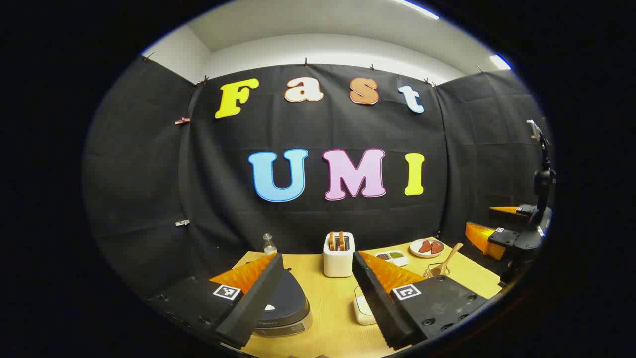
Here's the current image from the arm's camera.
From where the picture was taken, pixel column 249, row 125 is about 804 mm away.
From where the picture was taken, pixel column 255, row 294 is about 63 mm away.
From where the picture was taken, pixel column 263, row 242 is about 808 mm away.
